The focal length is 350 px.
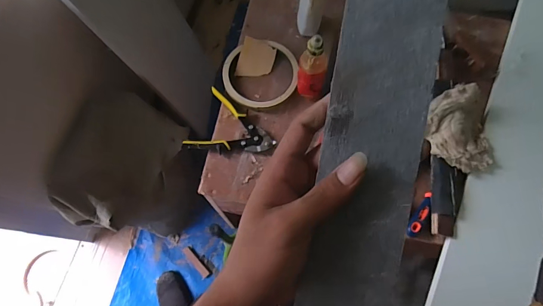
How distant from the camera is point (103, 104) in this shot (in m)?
0.945

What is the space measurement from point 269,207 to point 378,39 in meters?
0.140

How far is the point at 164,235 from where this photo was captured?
4.370ft

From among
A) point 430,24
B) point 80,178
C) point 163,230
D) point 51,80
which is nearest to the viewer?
point 430,24

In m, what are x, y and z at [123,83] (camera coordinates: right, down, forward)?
(-0.415, -0.194, 0.983)

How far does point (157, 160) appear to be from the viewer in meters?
1.072

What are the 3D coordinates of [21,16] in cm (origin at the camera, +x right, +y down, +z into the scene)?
(-53.2, -29.0, 74.6)

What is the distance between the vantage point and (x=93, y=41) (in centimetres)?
89.4

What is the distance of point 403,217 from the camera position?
9.55 inches

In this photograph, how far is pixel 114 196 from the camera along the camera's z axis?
1001 millimetres

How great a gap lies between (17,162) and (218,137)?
47.9cm

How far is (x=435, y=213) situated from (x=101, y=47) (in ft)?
2.940

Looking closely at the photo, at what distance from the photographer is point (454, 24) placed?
89.9cm

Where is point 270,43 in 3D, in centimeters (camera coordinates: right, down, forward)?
(-0.4, -26.3, 84.1)

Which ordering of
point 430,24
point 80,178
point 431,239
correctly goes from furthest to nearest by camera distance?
point 80,178 > point 431,239 > point 430,24

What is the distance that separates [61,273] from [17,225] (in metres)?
0.554

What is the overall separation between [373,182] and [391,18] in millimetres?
114

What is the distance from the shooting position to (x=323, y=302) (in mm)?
263

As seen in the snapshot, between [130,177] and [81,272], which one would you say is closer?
[130,177]

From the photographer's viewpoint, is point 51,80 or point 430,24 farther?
point 51,80

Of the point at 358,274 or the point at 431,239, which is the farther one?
the point at 431,239

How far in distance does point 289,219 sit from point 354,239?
0.180 feet

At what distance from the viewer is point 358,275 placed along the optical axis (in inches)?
10.07
